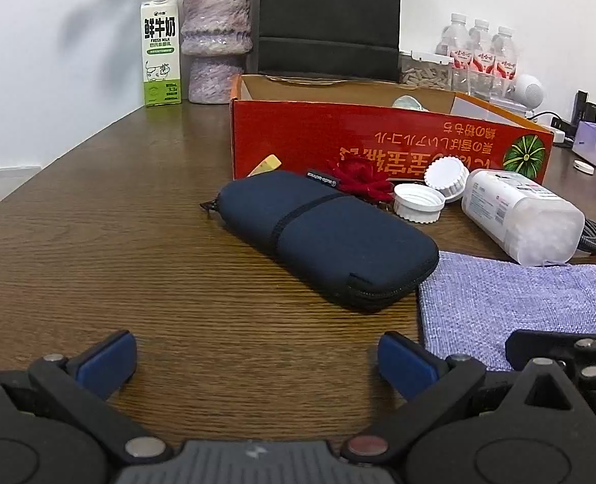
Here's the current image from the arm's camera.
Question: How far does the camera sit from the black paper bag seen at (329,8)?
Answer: 58.5 cm.

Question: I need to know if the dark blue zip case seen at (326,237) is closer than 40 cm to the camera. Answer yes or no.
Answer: Yes.

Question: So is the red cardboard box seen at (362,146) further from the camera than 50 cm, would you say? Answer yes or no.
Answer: No.

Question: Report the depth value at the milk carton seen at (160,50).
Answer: 61.7 cm.

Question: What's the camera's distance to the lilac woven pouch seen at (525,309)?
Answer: 18.1 cm.

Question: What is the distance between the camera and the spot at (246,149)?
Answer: 30.0 cm.

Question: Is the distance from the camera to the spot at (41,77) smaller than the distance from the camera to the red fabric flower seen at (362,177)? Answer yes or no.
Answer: No.

